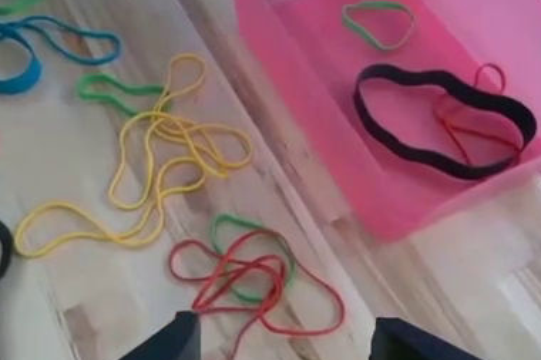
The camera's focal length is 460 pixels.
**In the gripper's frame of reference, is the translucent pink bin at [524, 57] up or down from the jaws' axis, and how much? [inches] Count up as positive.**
2.8

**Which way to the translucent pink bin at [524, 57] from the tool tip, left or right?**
right

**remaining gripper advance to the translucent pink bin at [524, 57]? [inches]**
11.7

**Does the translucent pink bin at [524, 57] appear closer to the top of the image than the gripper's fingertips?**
yes

